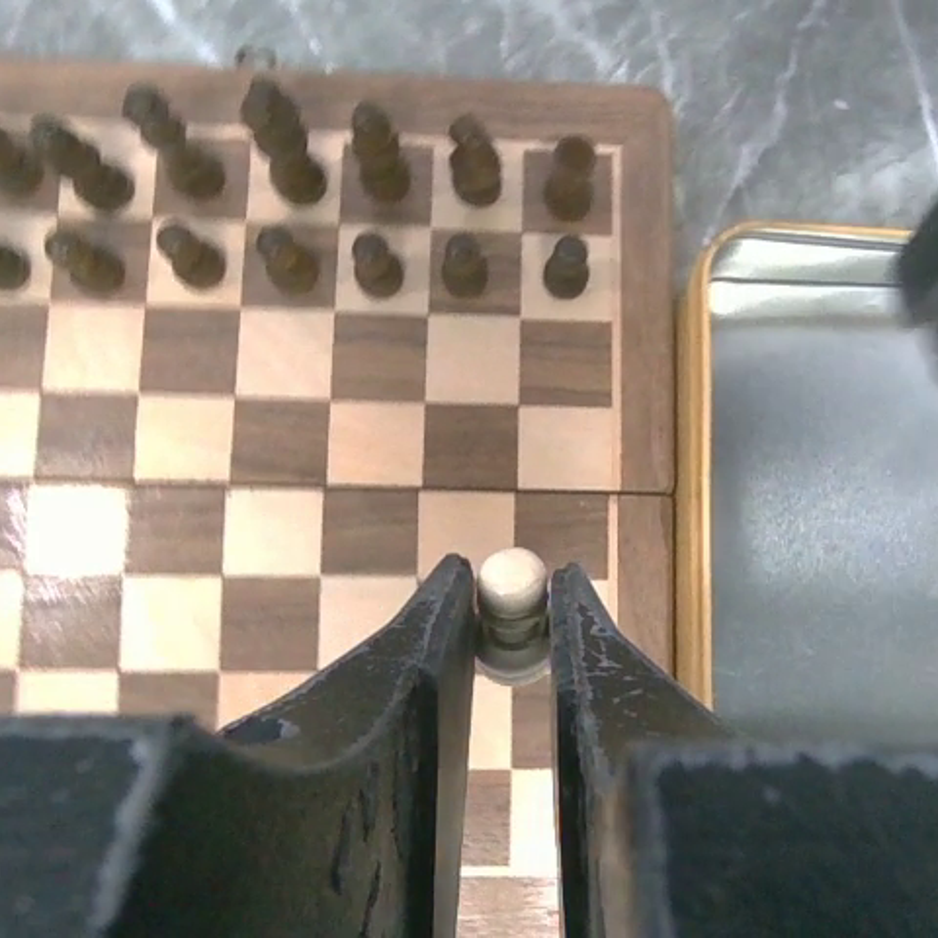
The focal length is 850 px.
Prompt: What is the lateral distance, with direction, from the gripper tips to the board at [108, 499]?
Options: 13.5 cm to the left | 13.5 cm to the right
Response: 13.5 cm to the left

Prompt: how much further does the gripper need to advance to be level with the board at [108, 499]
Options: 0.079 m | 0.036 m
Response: 0.079 m

